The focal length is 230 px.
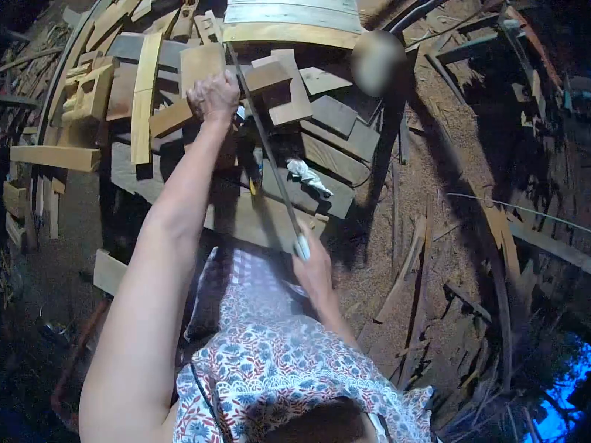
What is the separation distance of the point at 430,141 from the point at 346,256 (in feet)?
3.089

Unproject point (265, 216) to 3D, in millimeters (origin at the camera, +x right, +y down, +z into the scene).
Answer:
(-67, -11, 506)

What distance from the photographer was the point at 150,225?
19.9cm

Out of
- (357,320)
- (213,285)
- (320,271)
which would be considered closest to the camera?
(320,271)

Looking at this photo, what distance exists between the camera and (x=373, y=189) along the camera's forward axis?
1229 millimetres

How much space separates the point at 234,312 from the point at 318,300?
0.145 m

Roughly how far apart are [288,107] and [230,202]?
0.792ft

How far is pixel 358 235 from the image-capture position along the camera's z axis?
1278 millimetres

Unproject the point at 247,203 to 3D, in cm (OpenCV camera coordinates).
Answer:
(-10.6, -4.1, 49.6)

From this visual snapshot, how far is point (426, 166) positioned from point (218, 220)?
134.4 centimetres

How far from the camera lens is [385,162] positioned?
121.2cm

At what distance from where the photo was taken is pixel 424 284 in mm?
1361

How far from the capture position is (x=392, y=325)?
54.03 inches

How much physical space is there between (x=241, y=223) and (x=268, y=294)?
173mm

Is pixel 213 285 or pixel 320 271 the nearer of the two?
pixel 320 271

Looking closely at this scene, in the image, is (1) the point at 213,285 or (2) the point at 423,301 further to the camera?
(2) the point at 423,301

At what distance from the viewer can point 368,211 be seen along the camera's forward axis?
4.128ft

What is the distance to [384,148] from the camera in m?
1.198

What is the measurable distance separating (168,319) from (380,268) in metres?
1.449

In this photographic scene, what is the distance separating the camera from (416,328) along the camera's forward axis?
4.356 ft

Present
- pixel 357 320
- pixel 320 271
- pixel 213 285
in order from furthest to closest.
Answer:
1. pixel 357 320
2. pixel 213 285
3. pixel 320 271

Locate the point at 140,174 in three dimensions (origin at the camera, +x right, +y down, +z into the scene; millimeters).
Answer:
(-358, -109, 429)
